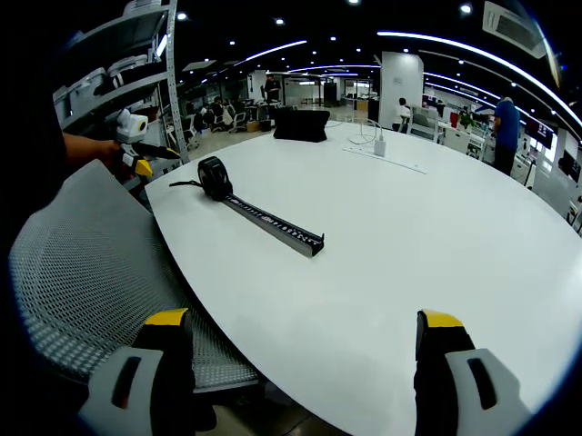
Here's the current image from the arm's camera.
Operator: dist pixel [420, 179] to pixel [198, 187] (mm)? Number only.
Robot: 584
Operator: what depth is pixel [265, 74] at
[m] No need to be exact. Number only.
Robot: 4.91
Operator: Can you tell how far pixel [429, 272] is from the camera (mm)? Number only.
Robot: 210
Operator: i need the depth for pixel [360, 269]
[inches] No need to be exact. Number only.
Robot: 9
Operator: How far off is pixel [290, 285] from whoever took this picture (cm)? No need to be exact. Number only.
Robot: 22
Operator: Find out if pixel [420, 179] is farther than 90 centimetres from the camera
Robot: no
